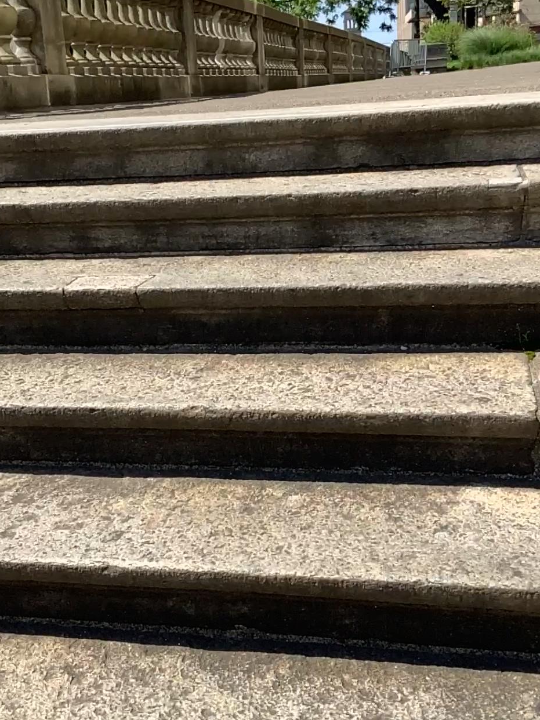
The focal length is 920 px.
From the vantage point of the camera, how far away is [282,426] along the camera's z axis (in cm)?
165

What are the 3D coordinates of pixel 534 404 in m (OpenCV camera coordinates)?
(0.45, 0.08, 1.57)

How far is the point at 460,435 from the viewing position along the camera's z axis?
5.28ft

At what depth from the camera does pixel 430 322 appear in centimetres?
192

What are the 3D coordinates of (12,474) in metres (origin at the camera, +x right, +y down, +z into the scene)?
(-0.50, 0.22, 1.77)

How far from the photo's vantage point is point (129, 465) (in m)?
1.77

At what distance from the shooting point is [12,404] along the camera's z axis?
1753mm

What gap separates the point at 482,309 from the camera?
1892 mm

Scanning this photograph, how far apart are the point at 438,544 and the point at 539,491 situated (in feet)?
0.80

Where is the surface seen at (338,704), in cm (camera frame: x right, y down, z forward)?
(10, 48, 129)

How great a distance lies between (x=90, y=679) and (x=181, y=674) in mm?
138

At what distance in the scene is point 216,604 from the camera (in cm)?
144

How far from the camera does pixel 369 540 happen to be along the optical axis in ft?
4.74

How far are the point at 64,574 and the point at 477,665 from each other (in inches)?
25.7

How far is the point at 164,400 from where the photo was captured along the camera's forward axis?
5.60 ft
